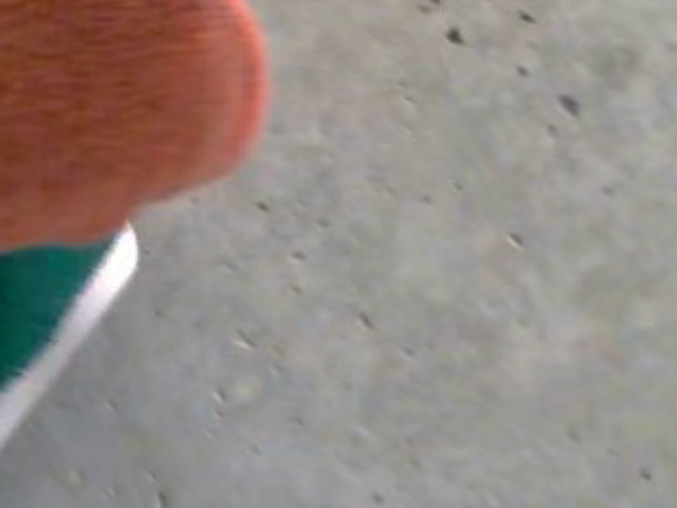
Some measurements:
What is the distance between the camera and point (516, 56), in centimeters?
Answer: about 47.3 centimeters
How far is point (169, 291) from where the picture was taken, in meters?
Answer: about 0.520 meters
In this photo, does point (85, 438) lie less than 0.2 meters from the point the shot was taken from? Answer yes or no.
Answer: no
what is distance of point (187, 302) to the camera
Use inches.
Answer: about 20.6 inches
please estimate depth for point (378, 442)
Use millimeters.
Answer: about 545 millimeters
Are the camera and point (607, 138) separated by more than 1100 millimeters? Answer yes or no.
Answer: no
